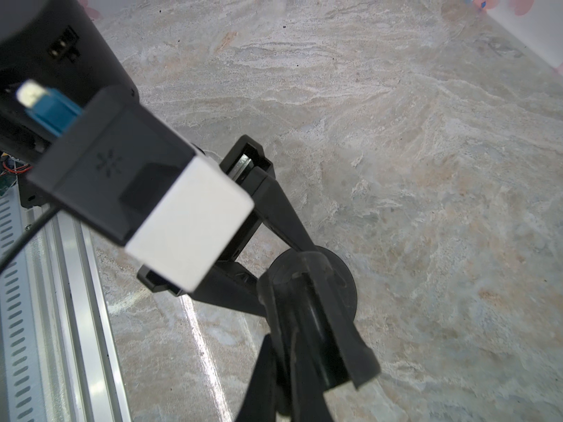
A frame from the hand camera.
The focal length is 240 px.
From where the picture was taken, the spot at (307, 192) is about 32.9cm away.
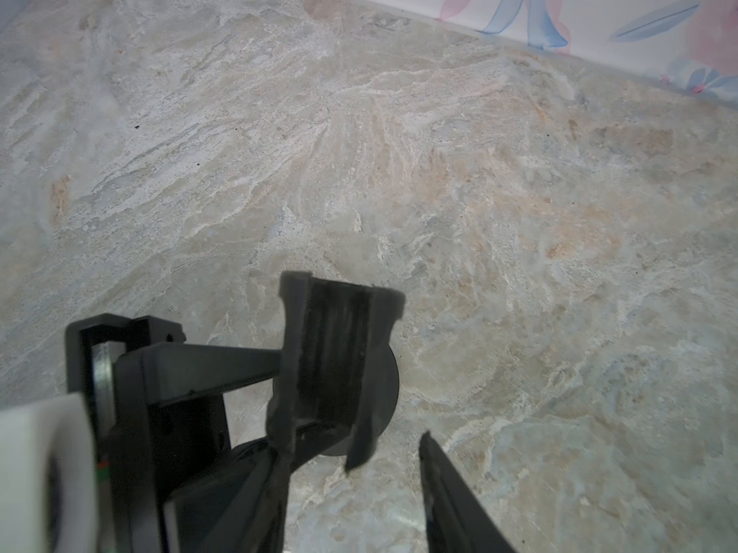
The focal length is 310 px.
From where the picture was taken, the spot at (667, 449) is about 29.9cm away.
